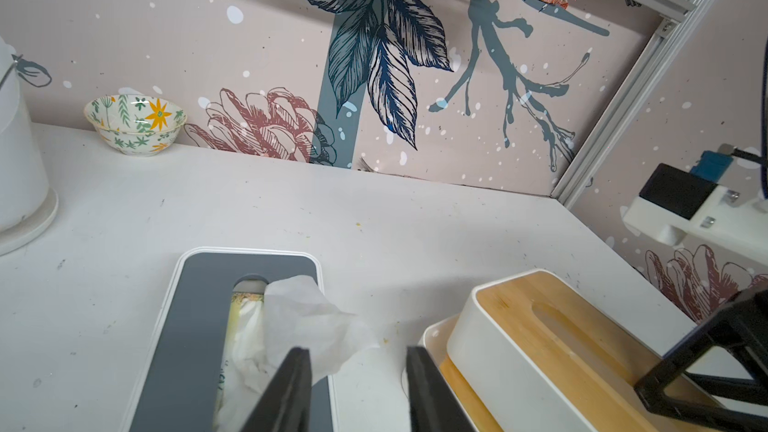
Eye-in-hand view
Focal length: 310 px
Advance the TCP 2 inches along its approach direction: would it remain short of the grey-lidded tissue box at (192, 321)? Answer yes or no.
yes
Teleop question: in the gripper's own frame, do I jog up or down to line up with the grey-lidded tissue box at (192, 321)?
down
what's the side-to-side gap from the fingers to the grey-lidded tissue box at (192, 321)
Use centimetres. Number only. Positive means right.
-12
